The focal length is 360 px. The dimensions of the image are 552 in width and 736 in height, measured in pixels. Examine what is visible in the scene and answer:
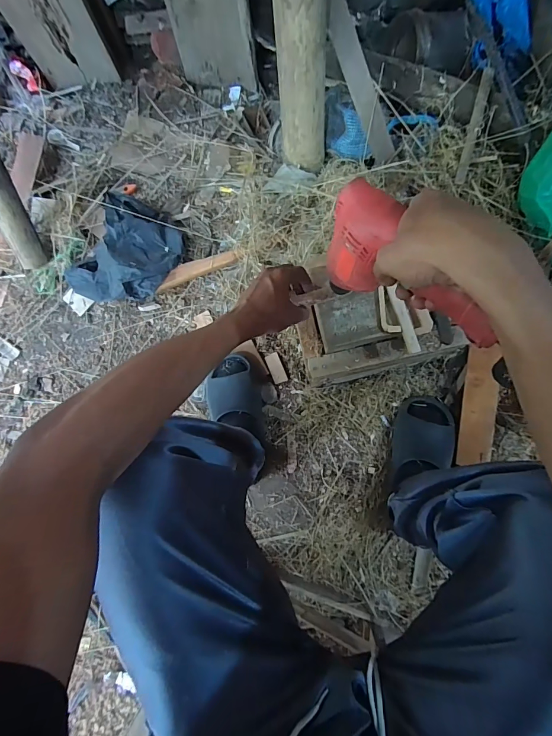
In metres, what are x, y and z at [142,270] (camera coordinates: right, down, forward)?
(-0.268, -0.196, 0.716)

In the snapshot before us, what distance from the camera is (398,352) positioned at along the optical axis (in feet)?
1.805

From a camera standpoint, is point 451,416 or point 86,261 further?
point 86,261

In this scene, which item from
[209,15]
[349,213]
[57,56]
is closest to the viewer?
[349,213]

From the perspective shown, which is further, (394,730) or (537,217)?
(537,217)

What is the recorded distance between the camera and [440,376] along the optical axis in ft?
2.291

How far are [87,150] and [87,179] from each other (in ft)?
0.343

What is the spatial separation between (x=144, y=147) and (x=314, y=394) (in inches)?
27.16

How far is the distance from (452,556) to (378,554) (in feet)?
1.295

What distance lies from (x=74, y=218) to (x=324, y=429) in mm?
702

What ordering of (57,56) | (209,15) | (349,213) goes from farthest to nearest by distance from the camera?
1. (57,56)
2. (209,15)
3. (349,213)

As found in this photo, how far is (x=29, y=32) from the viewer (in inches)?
30.17

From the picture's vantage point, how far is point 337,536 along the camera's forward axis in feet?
2.237

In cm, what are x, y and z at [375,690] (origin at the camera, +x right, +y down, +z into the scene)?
(9.2, 29.7, 32.9)

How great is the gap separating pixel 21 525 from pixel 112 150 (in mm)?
918

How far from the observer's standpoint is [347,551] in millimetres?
677

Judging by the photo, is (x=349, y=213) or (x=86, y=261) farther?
(x=86, y=261)

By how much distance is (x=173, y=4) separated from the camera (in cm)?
71.1

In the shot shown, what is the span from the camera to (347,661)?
360mm

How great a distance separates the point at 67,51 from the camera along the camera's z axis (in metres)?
0.808

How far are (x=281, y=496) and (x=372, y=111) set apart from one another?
755 millimetres

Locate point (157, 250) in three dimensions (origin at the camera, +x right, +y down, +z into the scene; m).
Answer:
(-0.248, -0.247, 0.750)

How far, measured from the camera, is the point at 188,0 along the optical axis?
698 mm
